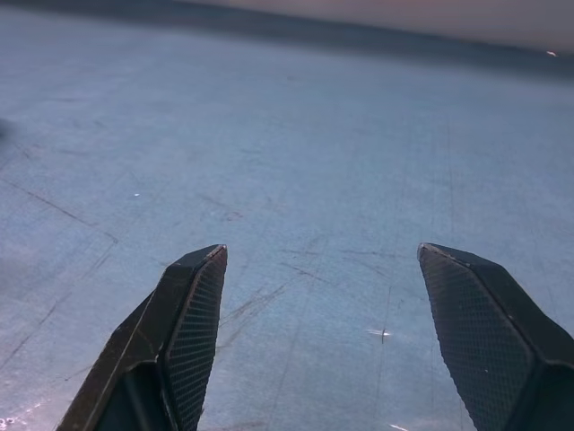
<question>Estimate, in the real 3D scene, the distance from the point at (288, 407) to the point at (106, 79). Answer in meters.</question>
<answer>About 0.358 meters.</answer>
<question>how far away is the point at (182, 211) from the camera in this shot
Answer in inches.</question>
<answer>About 8.6 inches.</answer>
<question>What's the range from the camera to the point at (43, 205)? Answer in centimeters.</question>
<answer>About 21.6 centimeters.</answer>
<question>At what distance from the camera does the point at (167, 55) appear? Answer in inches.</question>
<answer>About 16.2 inches.</answer>
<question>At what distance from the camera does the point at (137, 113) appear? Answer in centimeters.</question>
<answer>About 30.5 centimeters.</answer>
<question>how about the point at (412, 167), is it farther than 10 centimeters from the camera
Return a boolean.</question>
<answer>True</answer>
